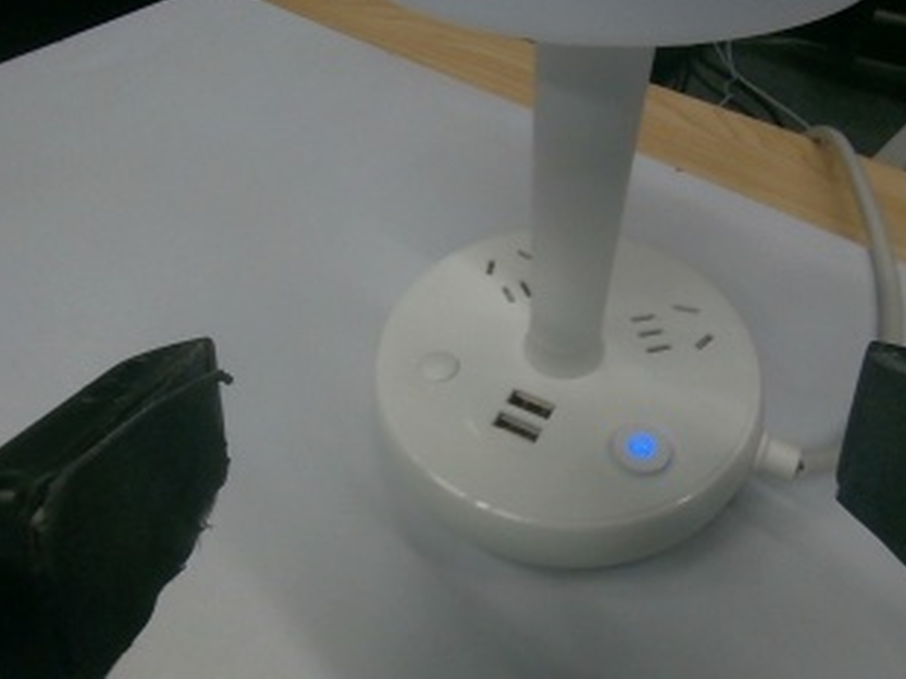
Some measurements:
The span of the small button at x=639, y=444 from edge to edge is 1.5 centimeters.
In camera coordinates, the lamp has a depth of 18.4 centimeters.
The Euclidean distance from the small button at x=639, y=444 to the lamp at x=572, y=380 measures 2.7 centimeters.
